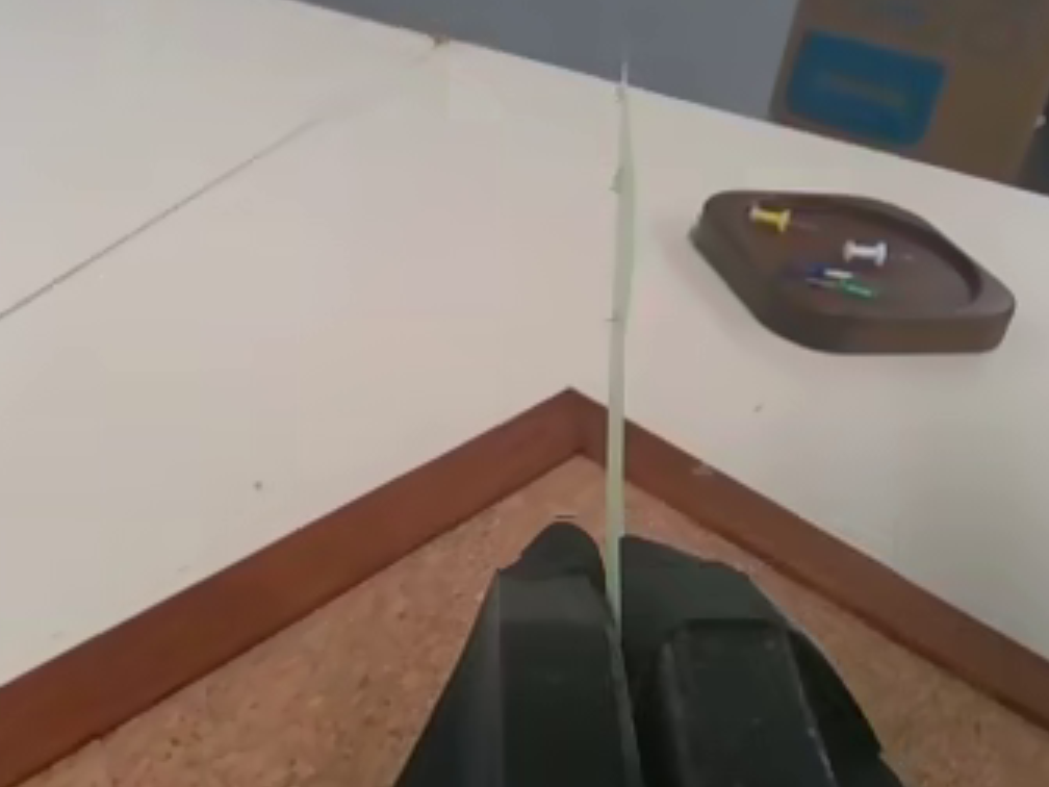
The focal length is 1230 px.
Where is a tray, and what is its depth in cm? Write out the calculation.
Pixel: (969, 301)
Opposite edges: (711, 265), (1003, 285)
Apparent span = √((1003 − 711)² + (285 − 265)²) = 293 px
Actual span ≈ 9.8 cm
Depth = focal length × actual span ÷ apparent span = 1230 × 9.8 ÷ 293 = 41.1 cm
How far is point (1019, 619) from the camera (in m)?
0.28
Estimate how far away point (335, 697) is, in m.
0.21
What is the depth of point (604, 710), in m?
0.07
